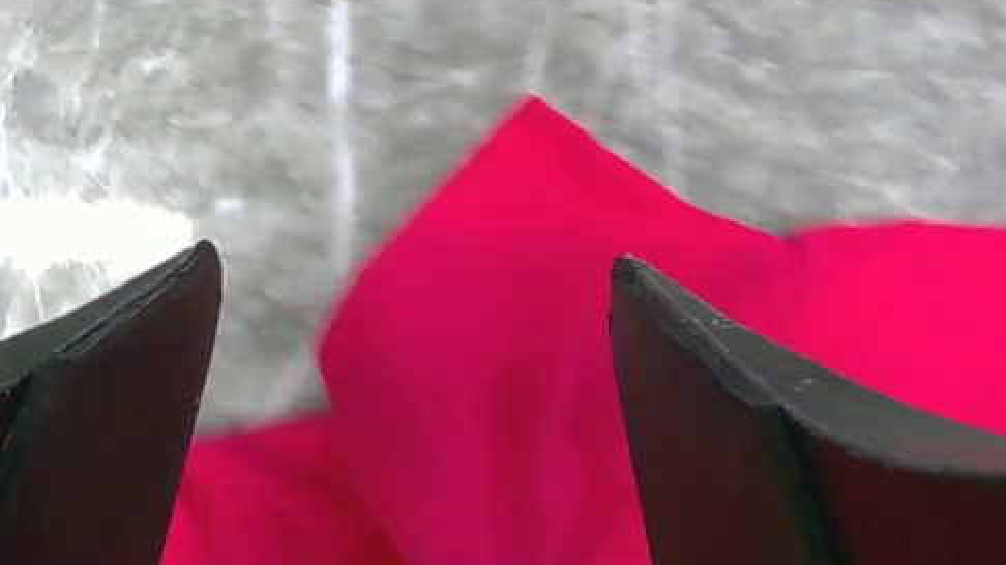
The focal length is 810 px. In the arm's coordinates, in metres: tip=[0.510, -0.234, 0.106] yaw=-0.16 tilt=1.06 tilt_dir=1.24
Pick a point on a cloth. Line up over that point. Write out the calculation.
Cloth: at (444, 520)
Where the gripper would land: (337, 282)
Error right in the image ≈ 0.030 m
Error up in the image ≈ -0.065 m
Image right, in the arm's axes = (cos(yaw), sin(yaw)) = (cos(-0.16), sin(-0.16)) = (0.987, -0.159)
Image up, in the arm's axes = (-sin(yaw), cos(yaw)) = (0.159, 0.987)
Move = error right × image right + error up × image up = 0.030 × (0.987, -0.159) + (-0.065) × (0.159, 0.987) = (0.019, -0.069) m
Target = tip + move = (0.510, -0.234) + (0.019, -0.069) = (0.529, -0.303) m
Distance to move = √(0.019² + (-0.069)²) = 0.072 m
Lined up already (within 0.02 m)? 0.072 ≥ 0.02, so no
